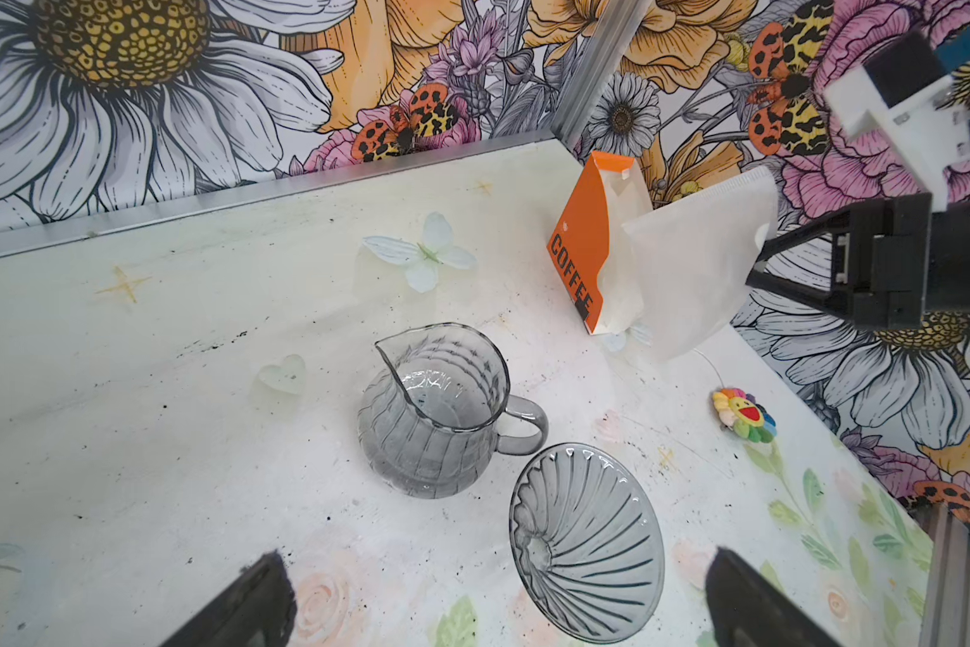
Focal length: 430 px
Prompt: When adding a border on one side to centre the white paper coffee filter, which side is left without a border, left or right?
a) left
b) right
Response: a)

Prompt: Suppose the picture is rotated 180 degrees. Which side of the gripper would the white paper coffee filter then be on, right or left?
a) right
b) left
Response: b)

